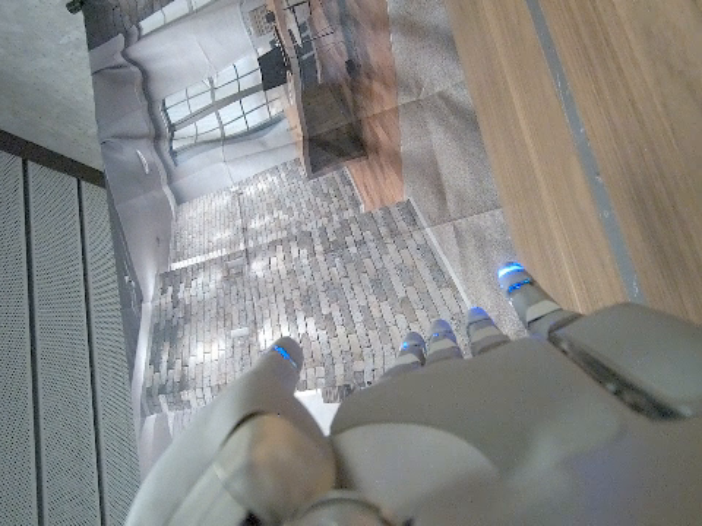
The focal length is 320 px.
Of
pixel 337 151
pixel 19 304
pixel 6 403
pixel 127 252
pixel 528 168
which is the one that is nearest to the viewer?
pixel 528 168

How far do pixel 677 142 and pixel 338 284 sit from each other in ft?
1.598

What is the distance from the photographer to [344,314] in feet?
1.943

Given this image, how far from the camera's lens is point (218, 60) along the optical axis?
732 mm

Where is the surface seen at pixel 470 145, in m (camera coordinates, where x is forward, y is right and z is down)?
(0.551, 0.200, -0.180)

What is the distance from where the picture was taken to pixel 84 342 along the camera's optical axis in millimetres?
1336

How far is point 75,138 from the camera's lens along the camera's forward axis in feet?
4.471

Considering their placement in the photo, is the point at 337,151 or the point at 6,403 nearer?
the point at 337,151

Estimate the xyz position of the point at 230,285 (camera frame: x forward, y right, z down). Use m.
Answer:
(0.667, -0.248, 0.044)

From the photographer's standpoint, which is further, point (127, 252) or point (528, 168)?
point (127, 252)

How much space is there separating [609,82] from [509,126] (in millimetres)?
201

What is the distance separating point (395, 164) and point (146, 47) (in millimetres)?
668

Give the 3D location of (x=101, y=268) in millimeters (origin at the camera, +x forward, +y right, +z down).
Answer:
(1492, -1141, 24)

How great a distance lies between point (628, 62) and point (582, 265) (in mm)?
153

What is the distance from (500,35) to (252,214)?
1.635 feet

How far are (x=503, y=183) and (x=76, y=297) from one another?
5.405ft

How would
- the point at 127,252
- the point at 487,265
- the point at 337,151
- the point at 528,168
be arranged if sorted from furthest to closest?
the point at 127,252 > the point at 337,151 > the point at 487,265 > the point at 528,168

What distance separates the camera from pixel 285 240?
2.104 feet

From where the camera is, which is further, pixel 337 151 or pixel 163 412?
pixel 163 412

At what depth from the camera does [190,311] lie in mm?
689

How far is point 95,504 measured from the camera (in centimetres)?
121.9

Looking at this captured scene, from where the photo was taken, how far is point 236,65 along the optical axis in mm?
722

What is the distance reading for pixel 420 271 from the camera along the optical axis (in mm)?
558
